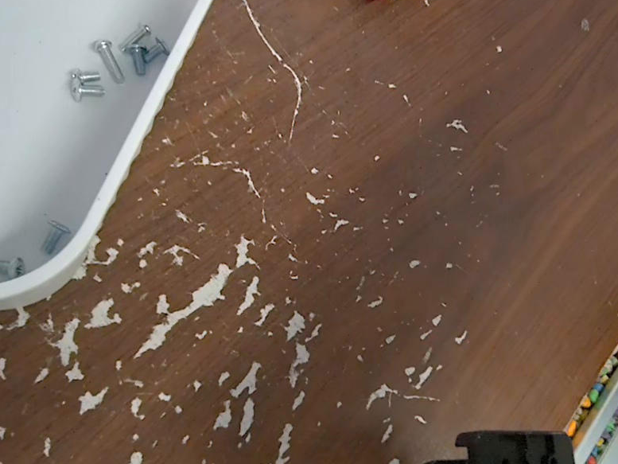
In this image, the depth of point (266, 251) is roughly 32.4cm.
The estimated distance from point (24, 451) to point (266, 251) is 15.6cm.
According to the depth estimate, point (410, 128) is 39.2cm from the camera.
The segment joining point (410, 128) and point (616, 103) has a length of 22.9cm.
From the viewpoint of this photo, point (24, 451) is 25.2cm away.
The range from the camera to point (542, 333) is 37.1cm.
